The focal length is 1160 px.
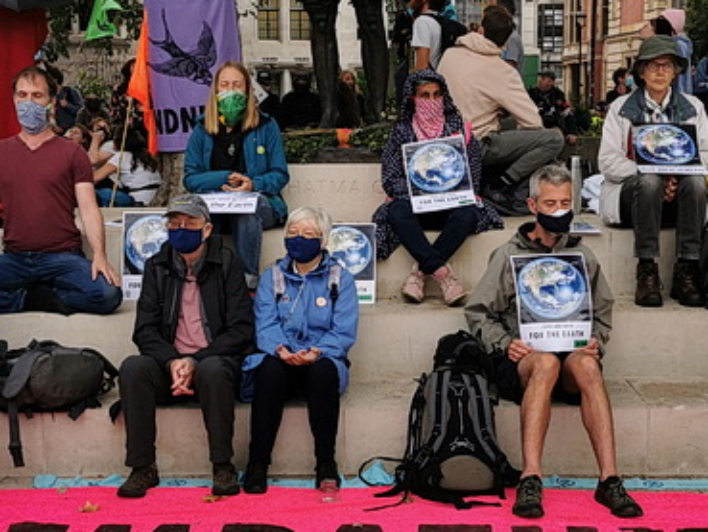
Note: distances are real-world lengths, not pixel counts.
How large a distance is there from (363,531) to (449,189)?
2638 millimetres

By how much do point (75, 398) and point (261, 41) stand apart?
50128 millimetres

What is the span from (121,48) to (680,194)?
43269mm

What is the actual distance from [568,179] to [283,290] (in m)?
1.64

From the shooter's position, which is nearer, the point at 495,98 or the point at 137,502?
the point at 137,502

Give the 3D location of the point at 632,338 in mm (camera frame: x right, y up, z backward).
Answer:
(1624, -426, -6721)

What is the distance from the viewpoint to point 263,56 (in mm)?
54733

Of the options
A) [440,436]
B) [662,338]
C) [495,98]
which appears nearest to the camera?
[440,436]

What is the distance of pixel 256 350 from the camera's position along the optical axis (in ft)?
20.0

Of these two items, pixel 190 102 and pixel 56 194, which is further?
pixel 190 102

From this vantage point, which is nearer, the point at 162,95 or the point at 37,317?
the point at 37,317

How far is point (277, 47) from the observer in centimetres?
5505

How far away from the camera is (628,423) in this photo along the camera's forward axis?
6.07 metres

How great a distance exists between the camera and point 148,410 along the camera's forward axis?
5925 mm

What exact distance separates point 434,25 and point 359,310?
10.7ft

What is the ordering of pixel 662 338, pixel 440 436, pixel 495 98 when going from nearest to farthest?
1. pixel 440 436
2. pixel 662 338
3. pixel 495 98

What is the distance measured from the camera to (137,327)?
6098mm

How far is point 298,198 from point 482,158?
139 cm

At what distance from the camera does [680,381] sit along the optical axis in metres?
6.66

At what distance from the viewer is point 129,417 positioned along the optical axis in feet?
19.3

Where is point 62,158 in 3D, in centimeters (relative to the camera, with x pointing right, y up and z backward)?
(-170, 63, -680)

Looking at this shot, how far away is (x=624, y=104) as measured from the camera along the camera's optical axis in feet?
23.6

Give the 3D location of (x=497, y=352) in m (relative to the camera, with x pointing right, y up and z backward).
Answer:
(0.75, -0.45, -6.03)
